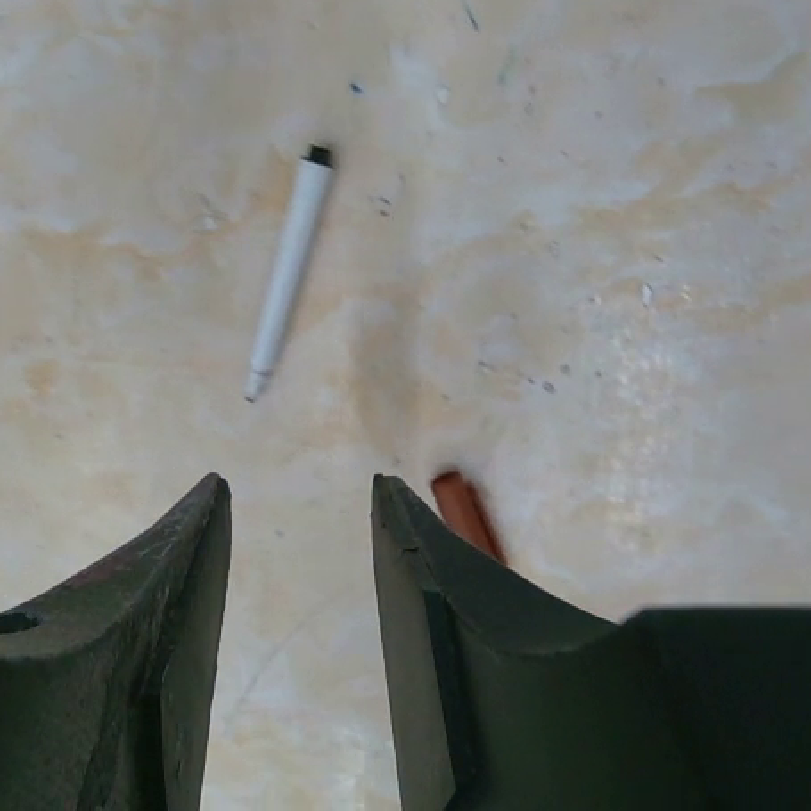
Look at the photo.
Distance between end-effector fingertips and the white pen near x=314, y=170?
Answer: It measures 4.2 in.
